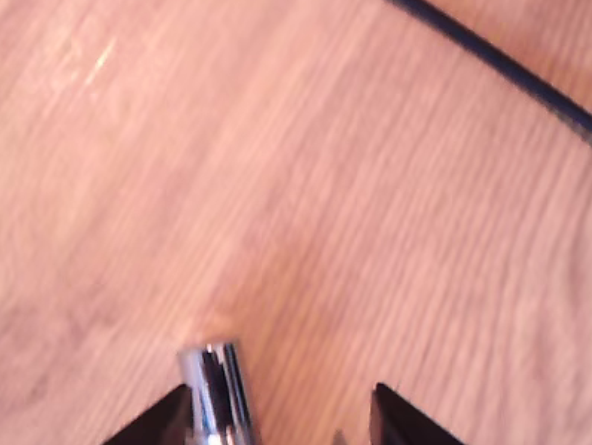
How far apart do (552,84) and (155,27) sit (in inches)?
4.66

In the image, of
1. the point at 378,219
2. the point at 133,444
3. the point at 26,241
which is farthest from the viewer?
the point at 378,219

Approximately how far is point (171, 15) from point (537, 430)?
6.24 inches

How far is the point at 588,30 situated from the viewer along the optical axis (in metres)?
0.215

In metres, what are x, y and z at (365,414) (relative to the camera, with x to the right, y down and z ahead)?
(0.019, 0.054, 0.189)

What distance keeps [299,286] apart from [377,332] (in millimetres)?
26

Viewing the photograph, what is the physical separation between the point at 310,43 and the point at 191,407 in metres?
0.114

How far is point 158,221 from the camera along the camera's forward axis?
18.1 cm

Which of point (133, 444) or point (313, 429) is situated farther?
point (313, 429)

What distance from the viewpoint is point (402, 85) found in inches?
7.85

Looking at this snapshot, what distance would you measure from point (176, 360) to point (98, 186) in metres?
0.051

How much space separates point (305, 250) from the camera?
18.9 cm

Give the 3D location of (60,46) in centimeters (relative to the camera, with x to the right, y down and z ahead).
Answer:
(-6.2, -4.6, 17.9)

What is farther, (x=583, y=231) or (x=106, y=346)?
(x=583, y=231)

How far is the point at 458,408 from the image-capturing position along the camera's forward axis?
0.195 m

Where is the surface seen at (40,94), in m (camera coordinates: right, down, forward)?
(-0.067, -0.033, 0.177)

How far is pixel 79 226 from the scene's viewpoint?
0.577 ft

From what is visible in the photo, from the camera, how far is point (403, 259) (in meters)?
0.195

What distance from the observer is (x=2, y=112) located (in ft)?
0.572

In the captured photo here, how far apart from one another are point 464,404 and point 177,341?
0.085 m

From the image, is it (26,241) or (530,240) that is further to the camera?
(530,240)

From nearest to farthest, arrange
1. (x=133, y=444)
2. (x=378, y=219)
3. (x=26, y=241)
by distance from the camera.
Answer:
(x=133, y=444), (x=26, y=241), (x=378, y=219)

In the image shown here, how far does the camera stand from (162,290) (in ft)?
0.589
